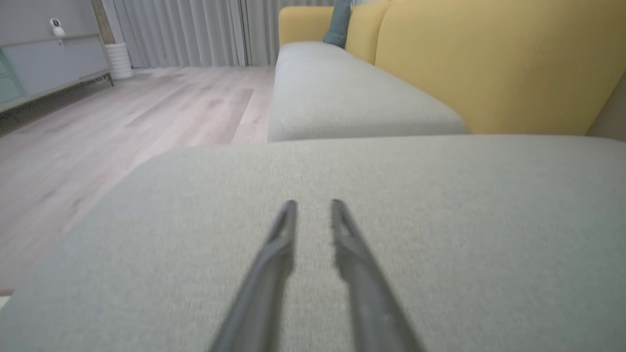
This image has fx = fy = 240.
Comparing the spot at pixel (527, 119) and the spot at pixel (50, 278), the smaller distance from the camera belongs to the spot at pixel (50, 278).
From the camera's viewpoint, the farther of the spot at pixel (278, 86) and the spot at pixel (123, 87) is the spot at pixel (123, 87).
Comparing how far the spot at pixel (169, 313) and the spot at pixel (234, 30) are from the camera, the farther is the spot at pixel (234, 30).
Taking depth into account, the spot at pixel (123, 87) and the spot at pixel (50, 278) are 295 cm apart.
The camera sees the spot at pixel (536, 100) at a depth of 56 cm.
